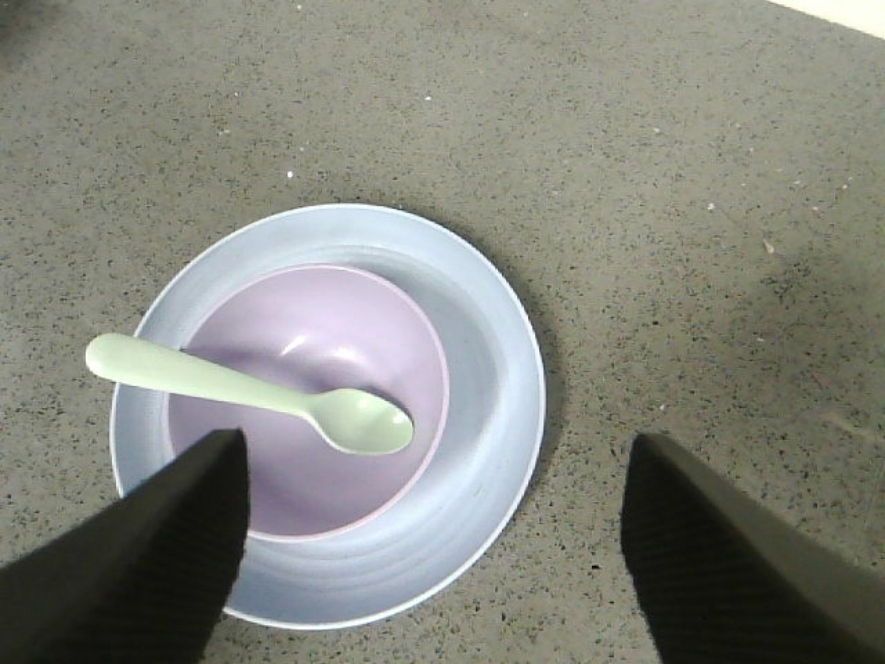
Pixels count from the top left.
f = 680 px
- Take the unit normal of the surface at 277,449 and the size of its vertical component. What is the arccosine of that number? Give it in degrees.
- Approximately 16°
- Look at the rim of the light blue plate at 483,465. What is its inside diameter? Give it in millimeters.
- Approximately 212 millimetres
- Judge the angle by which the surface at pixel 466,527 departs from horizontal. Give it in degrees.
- Approximately 34°
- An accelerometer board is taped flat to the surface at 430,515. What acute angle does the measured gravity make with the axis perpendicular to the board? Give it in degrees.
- Approximately 12°
